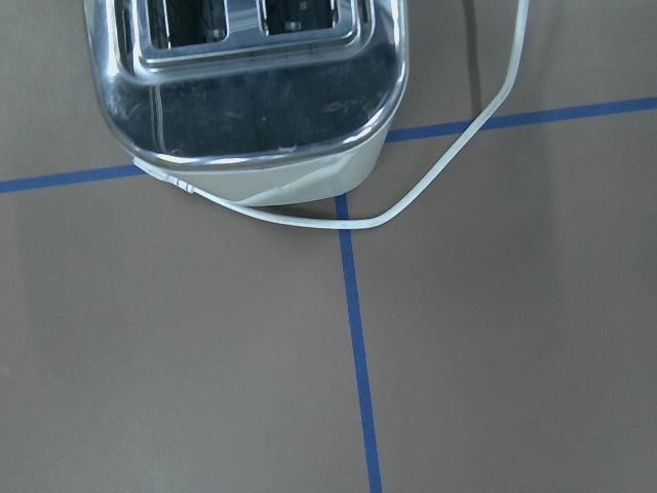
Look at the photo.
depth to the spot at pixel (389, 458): 41 cm
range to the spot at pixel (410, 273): 41 cm
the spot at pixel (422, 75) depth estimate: 41 cm
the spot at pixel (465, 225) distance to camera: 41 cm
